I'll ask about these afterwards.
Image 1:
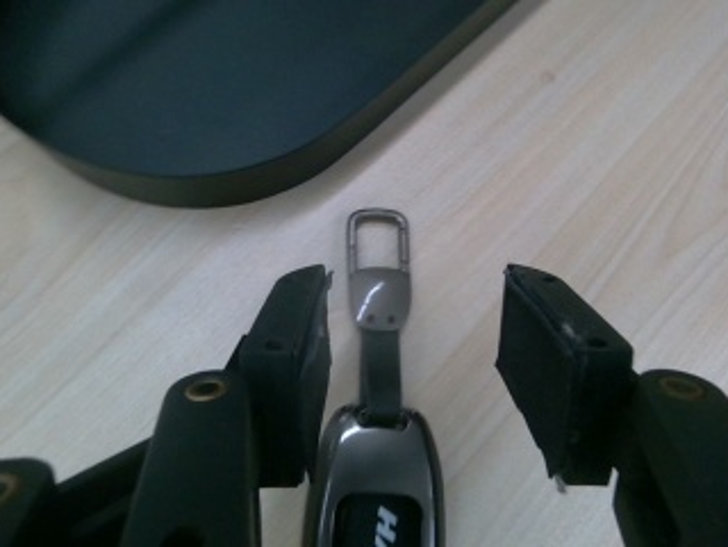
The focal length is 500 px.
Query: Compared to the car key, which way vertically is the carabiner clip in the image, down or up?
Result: up
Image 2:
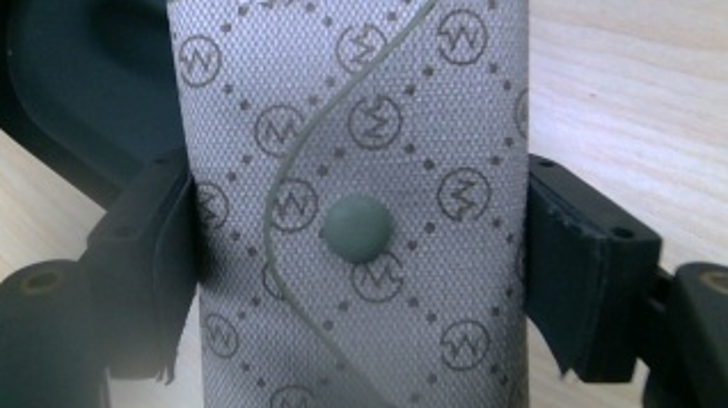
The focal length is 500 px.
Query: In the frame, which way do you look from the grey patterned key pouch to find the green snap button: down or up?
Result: down
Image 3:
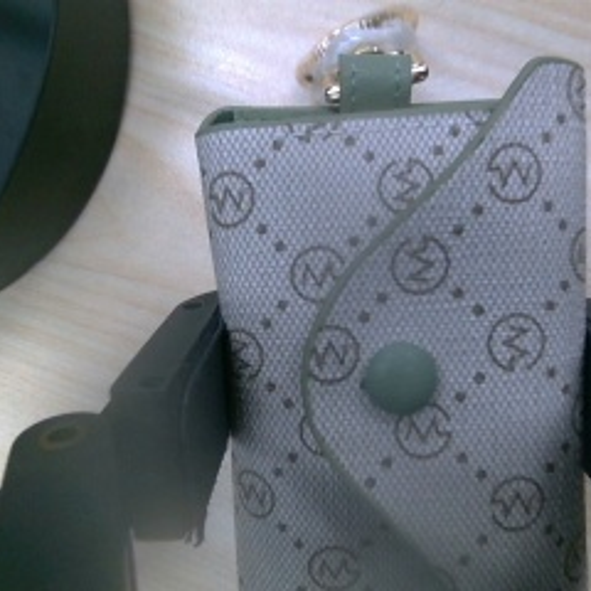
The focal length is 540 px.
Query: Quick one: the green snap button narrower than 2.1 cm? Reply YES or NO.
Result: YES
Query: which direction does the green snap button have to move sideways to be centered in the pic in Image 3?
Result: left
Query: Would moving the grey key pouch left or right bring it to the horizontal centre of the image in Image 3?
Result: left
